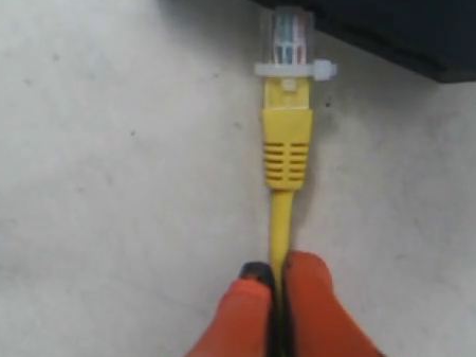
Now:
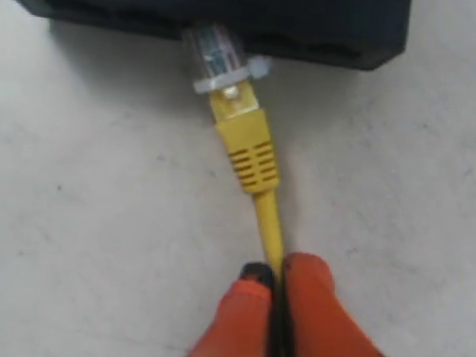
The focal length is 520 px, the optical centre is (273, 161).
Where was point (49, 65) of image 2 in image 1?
[145, 5]
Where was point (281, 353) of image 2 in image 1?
on the gripper
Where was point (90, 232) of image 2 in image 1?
[150, 182]
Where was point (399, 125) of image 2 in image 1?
[473, 141]
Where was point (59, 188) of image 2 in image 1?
[129, 131]
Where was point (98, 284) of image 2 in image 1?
[147, 235]
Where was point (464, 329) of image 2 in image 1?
out of view
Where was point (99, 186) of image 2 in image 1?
[169, 139]
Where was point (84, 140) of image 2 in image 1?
[163, 89]
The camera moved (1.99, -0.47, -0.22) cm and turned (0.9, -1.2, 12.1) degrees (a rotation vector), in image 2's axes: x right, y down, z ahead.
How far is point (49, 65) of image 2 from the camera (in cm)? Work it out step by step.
In image 1: (145, 5)
Lens distortion: small
With the camera's turn undone = (145, 5) rotated by (-0.9, 1.2, -12.1) degrees = (128, 43)
Disparity in x = 128 - 49 = 79 px
Pixels from centre = 128 - 273 = -145 px
Depth = (focal length · move right - pixels from centre · move ahead) / disparity = (520 · 1.99 - (-145) · (-0.22)) / 79 = (1034.8 - 31.9) / 79 = 1002.9 / 79 = 12.7 cm
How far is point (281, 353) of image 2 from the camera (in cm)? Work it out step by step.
In image 1: it moves with the camera, so can't triangulate
Estimated depth ≈ 11.1 cm
